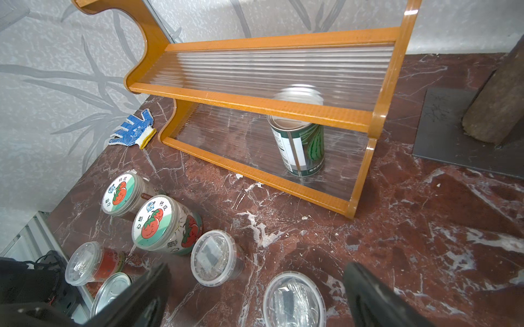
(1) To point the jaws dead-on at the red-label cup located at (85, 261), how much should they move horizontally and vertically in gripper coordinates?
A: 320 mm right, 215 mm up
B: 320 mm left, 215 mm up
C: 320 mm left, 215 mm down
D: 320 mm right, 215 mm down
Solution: C: 320 mm left, 215 mm down
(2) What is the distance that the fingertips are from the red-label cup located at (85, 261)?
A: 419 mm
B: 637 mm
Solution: A: 419 mm
